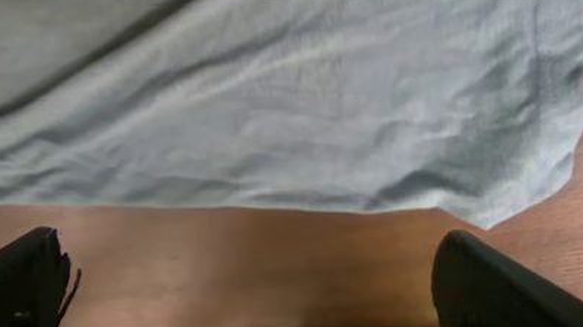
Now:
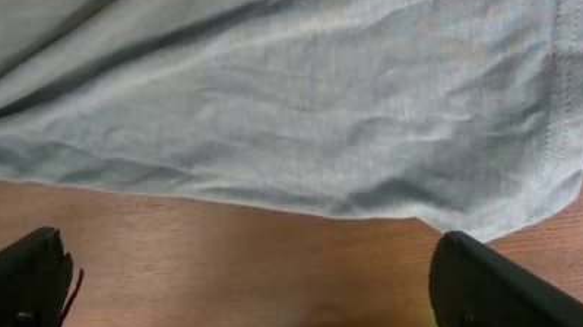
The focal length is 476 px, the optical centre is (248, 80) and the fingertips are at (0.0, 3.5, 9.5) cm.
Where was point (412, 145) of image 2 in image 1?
[428, 142]
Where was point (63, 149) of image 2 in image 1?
[121, 173]
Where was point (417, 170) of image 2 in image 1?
[434, 163]
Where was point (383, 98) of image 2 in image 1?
[400, 104]
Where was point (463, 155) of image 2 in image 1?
[472, 147]
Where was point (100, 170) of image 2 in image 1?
[155, 187]
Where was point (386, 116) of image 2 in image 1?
[404, 119]
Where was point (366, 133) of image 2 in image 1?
[388, 135]
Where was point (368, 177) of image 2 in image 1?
[393, 174]
